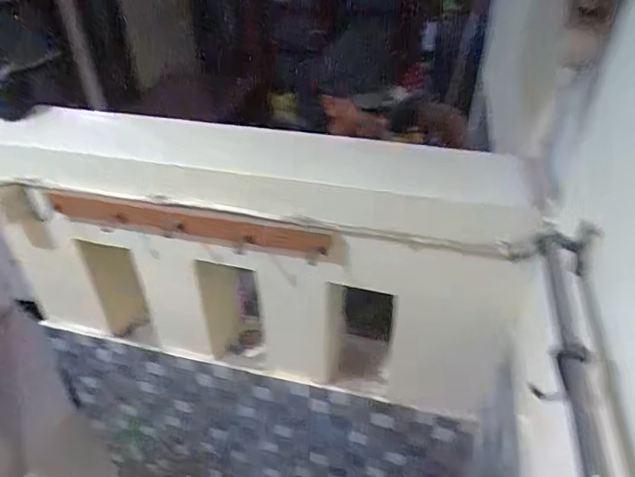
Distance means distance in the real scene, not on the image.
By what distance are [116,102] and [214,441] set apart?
2.682ft

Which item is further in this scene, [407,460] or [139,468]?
[139,468]

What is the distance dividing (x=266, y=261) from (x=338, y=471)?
0.607 meters

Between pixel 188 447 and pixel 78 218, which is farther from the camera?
pixel 188 447

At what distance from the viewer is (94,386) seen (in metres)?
1.144

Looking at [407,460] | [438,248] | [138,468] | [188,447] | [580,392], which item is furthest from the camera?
[138,468]

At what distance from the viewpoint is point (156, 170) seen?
0.713 m

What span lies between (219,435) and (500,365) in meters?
0.694

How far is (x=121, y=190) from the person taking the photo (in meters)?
0.758

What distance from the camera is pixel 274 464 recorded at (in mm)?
1138

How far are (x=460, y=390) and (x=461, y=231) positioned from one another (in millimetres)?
393

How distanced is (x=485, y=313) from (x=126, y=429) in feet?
3.320

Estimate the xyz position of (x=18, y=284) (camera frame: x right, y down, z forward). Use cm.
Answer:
(-116.8, 18.1, 182.8)

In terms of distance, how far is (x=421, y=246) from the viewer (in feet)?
2.183

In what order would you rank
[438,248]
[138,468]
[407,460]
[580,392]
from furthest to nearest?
[138,468], [407,460], [438,248], [580,392]

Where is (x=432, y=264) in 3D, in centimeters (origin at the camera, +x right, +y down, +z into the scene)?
(16.7, 3.7, 67.9)

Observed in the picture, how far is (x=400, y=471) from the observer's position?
3.295 feet

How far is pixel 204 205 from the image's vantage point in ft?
2.336

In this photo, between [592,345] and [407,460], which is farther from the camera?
[407,460]

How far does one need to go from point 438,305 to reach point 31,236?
0.740 meters

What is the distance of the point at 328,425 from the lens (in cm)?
98.1

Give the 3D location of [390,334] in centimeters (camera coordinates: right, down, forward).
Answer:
(13.0, 17.1, 83.3)

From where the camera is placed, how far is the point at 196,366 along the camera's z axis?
0.980 m
